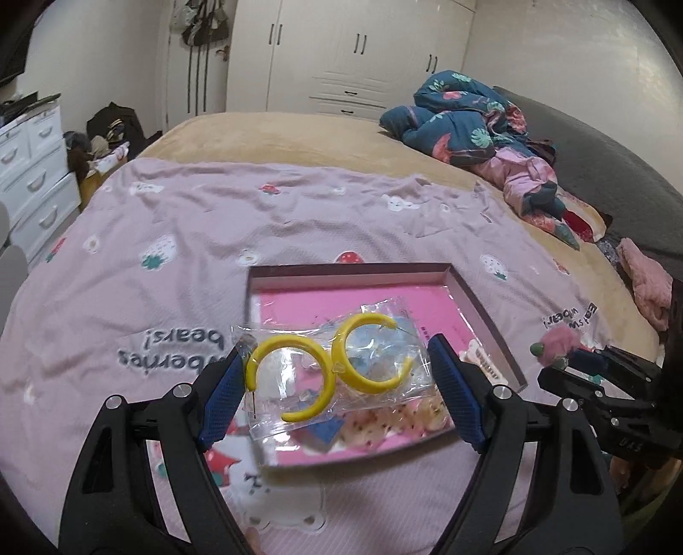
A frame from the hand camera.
### Give me the depth of the blue flowered quilt at x=460, y=123.
Options: 388 inches | 39 inches | 180 inches | 84 inches
39 inches

### Work out which of pixel x=187, y=77 and the shallow pink-lined box at x=478, y=310 is closer to the camera.
Options: pixel x=187, y=77 | the shallow pink-lined box at x=478, y=310
the shallow pink-lined box at x=478, y=310

### i need the depth for the pink strawberry-print sheet at x=170, y=239
Options: 14 inches | 23 inches
14 inches

### What is the depth value of pixel x=554, y=379?
Options: 10 inches | 5 inches | 22 inches
5 inches

### Depth reading at pixel x=255, y=132?
Options: 18 inches | 72 inches | 145 inches | 36 inches
36 inches

### What's the camera's distance to pixel x=412, y=100?
Options: 91 inches | 50 inches
91 inches

